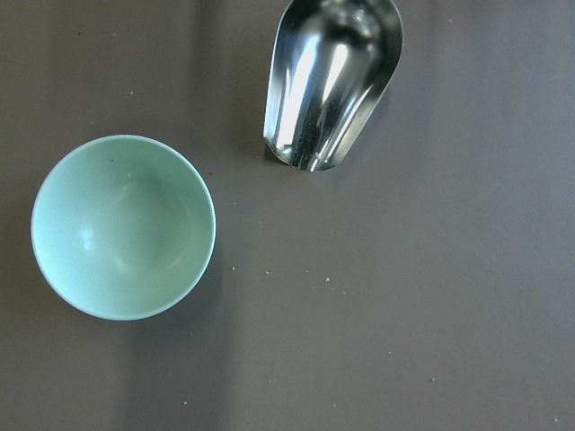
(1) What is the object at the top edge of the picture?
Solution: A shiny metal scoop.
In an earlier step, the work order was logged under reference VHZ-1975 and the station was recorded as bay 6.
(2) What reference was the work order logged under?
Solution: The work order was logged under reference VHZ-1975.
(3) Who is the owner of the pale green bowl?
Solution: Cannot be determined from the photo.
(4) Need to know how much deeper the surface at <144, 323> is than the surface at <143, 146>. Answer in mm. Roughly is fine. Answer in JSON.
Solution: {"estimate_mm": 47}
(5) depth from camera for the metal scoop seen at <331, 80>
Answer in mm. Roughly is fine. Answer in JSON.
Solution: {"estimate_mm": 336}
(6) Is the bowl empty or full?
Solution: Empty.
